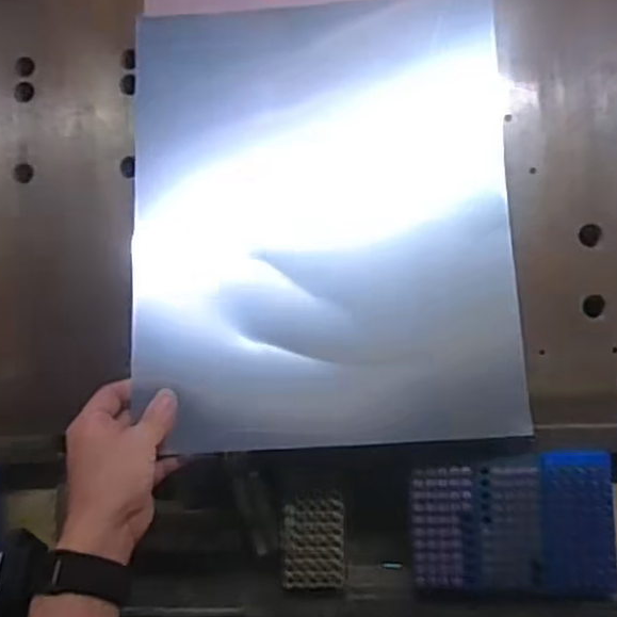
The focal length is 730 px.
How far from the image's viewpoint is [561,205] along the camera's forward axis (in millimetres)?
645

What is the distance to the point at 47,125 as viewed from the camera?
71.9 cm

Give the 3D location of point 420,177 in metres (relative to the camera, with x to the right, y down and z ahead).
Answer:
(0.100, -0.117, 0.658)

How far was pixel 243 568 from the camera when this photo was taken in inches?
26.22

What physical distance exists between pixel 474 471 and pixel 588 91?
35.0 cm

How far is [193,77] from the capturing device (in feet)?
2.185

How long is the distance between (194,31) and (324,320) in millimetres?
298

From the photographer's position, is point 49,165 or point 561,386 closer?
point 561,386

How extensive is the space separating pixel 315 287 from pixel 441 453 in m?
0.177

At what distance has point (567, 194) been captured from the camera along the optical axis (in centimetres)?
64.5

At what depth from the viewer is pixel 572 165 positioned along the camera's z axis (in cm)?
64.6

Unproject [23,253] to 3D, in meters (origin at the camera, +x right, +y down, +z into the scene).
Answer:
(-0.271, -0.053, 0.706)

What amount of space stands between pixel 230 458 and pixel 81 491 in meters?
0.180

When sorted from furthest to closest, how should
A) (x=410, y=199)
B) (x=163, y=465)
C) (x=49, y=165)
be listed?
(x=49, y=165)
(x=410, y=199)
(x=163, y=465)

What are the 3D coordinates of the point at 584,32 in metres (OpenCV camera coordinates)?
(0.251, -0.251, 0.668)

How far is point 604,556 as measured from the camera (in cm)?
58.6

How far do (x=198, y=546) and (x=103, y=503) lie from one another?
18.3 cm

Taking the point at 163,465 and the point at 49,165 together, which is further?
the point at 49,165

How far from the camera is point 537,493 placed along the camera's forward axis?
1.989 ft

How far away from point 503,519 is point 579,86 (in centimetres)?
38.5

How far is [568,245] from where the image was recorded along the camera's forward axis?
25.21 inches

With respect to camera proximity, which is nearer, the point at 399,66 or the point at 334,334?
the point at 334,334

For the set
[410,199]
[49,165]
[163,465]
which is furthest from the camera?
[49,165]
